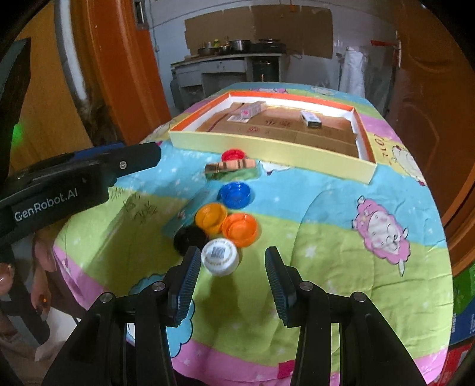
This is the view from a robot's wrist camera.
3D distance between the blue cap at (234, 194) and the white cap at (220, 257)	8 centimeters
breadth of the blue cap at (234, 194)	3 centimeters
camera range to the white cap at (220, 257)	14 centimeters
